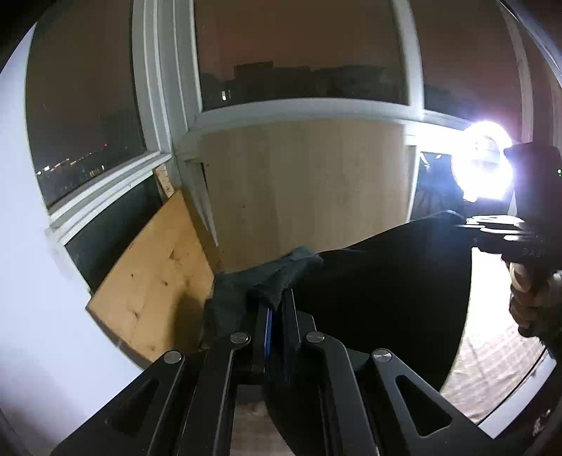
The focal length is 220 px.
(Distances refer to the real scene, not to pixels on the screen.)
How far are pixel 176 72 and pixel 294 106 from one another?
0.326 m

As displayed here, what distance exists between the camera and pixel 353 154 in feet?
1.622

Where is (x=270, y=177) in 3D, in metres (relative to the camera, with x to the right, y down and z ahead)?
(-0.017, -0.143, 0.510)

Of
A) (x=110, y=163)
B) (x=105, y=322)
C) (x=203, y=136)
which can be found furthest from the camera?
(x=203, y=136)

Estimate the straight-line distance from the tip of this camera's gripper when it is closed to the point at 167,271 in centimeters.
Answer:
36.7

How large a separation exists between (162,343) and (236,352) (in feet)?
1.194

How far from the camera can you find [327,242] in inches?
23.08

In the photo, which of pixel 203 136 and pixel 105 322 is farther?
pixel 203 136

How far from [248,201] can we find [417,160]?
1.762 ft

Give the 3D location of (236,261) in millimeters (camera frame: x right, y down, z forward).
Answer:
(-118, 70, 598)

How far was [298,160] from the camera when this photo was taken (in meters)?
0.496

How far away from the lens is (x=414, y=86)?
0.439m

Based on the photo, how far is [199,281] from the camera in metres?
0.533

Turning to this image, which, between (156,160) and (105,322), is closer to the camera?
(105,322)

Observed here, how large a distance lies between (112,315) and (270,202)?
0.427 metres

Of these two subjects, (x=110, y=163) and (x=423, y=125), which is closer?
(x=110, y=163)

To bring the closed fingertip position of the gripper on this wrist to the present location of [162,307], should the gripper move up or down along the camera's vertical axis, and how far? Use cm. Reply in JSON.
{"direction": "down", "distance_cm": 10.4}

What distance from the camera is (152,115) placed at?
40.2cm

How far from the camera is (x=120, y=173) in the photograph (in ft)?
1.096

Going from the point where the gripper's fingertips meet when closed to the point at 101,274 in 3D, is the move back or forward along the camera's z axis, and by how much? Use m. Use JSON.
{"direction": "forward", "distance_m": 0.166}

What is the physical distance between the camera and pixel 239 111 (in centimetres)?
47.4

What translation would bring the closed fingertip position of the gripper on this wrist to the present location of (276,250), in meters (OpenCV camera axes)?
(-0.003, 0.004, 0.459)

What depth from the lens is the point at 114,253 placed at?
0.338 metres

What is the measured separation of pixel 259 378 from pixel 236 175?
493mm

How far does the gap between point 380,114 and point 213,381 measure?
65.3 cm

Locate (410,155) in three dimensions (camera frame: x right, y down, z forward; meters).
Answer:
(0.409, -0.250, 0.545)

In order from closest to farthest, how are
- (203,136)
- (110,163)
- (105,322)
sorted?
1. (105,322)
2. (110,163)
3. (203,136)
